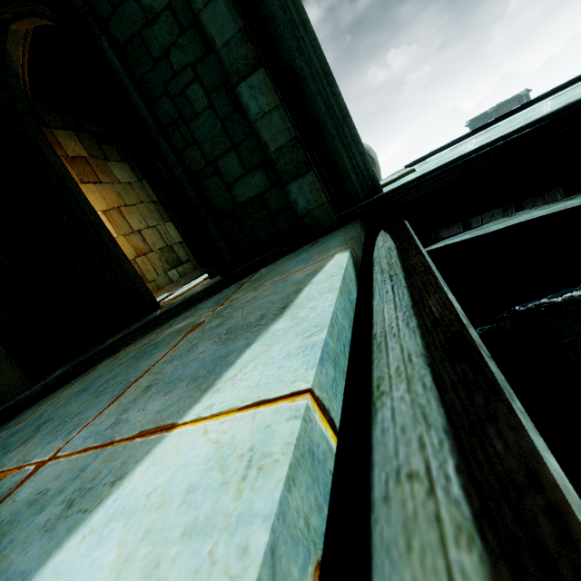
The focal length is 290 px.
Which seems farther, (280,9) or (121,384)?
(280,9)

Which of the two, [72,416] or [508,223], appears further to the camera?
[508,223]

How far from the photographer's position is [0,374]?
4121 mm

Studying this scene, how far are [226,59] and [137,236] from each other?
649 cm

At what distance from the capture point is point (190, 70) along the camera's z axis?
340 centimetres

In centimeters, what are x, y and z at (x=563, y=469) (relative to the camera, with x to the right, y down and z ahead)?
(228, 150, 243)

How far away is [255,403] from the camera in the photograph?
875 mm

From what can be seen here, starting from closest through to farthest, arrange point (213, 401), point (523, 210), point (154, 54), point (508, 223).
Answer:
point (213, 401)
point (508, 223)
point (523, 210)
point (154, 54)

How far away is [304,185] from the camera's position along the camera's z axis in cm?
350

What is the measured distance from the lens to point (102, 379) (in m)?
2.44

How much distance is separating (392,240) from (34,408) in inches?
146

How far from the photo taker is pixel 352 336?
132cm

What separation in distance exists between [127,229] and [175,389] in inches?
327

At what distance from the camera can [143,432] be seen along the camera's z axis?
1083 millimetres

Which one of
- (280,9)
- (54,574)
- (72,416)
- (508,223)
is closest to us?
(54,574)

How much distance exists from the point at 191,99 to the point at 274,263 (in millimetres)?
2218

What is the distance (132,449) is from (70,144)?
9515mm

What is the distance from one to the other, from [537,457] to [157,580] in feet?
2.38

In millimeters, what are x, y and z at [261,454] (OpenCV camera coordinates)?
(-65, 374, 663)

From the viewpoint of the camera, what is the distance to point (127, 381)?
6.29 feet

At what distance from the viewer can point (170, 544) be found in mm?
564

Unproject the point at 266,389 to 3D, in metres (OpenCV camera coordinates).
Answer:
(-0.08, 0.31, 0.92)

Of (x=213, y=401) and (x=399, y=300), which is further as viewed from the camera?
(x=399, y=300)
